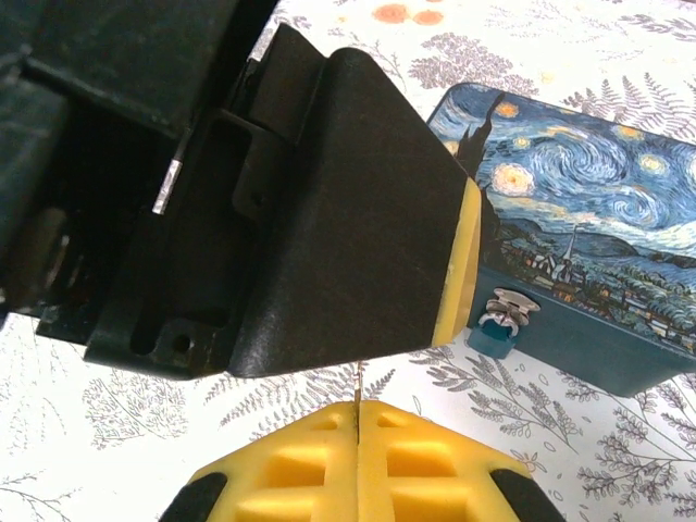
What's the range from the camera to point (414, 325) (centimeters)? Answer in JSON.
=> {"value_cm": 7.8}
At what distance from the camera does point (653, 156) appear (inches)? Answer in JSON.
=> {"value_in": 9.1}
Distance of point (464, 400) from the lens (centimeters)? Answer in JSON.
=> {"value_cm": 24.6}
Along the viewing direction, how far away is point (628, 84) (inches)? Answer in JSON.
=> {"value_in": 14.5}
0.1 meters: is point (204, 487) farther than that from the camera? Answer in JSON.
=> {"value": false}
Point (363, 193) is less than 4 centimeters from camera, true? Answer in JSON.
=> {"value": false}
